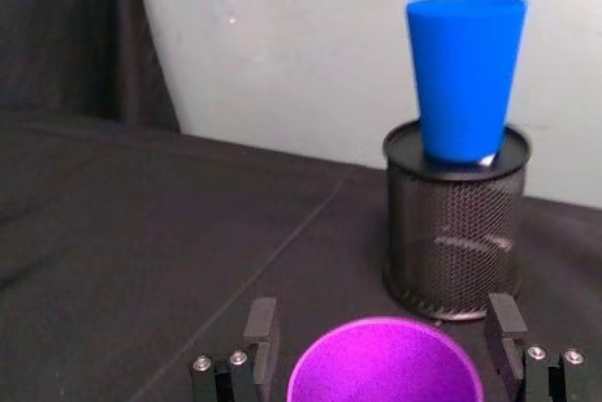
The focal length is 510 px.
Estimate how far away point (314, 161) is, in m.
0.508
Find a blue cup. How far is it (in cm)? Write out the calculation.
Pixel: (463, 34)
Endpoints: (416, 79), (511, 79)
Apparent size = 511 - 416 = 95 px
Actual size ≈ 4.9 cm
Distance = focal length · actual size / apparent size = 510 · 4.9 / 95 = 26.3 cm
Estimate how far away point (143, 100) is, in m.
0.935
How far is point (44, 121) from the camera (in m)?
0.658
